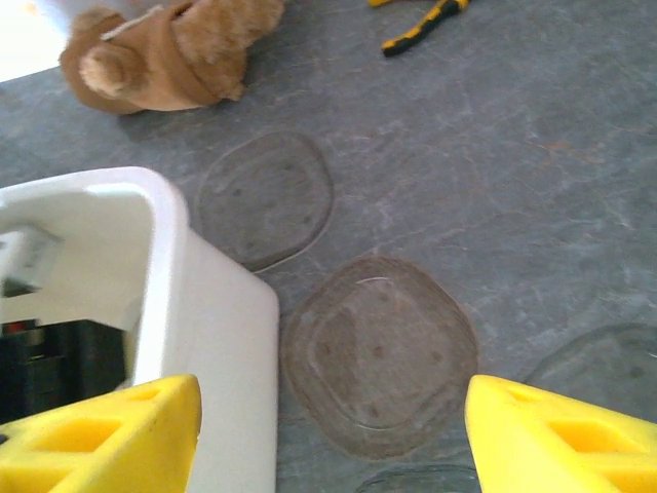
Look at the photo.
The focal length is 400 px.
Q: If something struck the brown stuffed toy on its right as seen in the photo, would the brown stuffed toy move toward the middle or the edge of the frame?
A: the edge
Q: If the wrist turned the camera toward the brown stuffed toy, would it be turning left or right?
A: left
